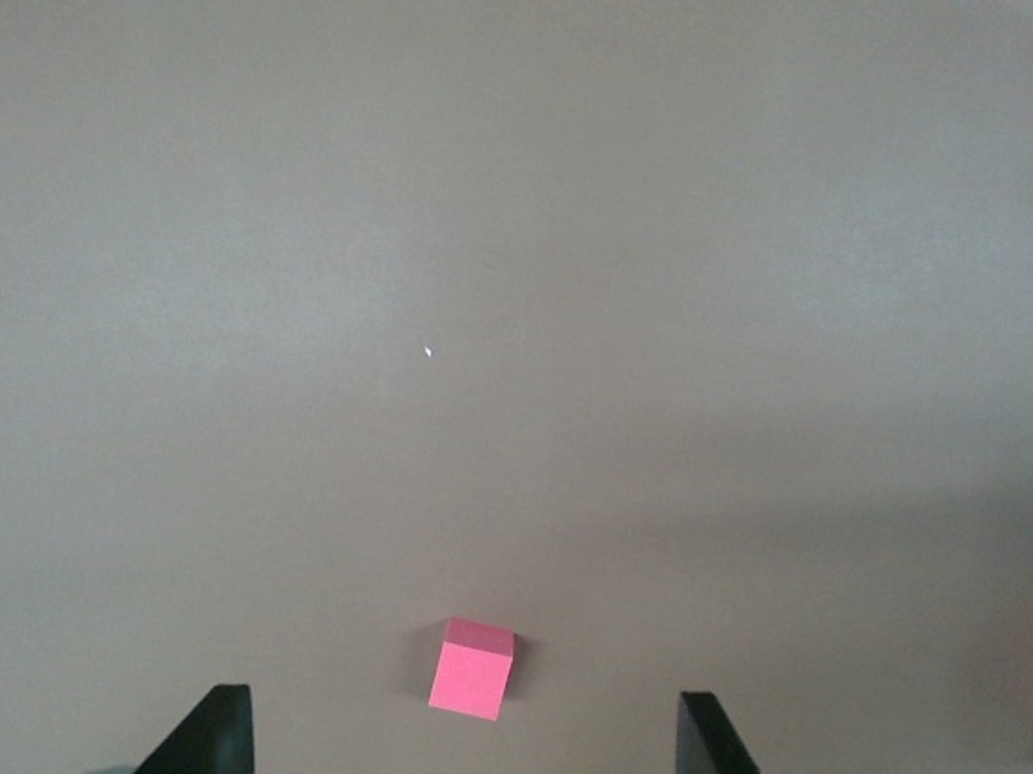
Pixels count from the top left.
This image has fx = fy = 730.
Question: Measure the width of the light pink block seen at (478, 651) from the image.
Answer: Approximately 6.0 cm.

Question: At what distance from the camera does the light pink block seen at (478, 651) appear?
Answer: Approximately 61.5 cm.

